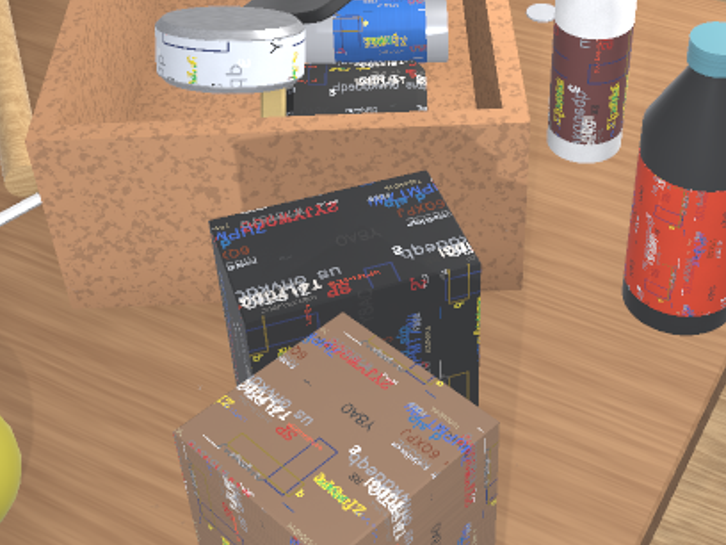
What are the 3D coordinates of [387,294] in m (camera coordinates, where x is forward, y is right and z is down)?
(0.492, 0.010, 0.009)

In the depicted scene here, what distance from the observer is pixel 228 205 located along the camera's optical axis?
682mm

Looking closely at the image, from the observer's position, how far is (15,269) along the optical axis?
0.761 metres

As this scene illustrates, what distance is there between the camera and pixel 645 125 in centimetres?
63.5

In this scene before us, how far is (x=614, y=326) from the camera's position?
0.701 m

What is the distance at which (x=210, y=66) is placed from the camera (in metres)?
0.691

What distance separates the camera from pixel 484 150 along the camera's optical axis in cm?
65.7

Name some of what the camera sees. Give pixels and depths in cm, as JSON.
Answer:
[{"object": "bottle", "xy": [381, 32], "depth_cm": 86.7}, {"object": "can", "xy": [230, 48], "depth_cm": 68.7}]

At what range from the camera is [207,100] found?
876 mm

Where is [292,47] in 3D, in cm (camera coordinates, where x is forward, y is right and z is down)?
(70.8, -3.9, -12.7)

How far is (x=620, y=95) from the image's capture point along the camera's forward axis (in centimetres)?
78.2
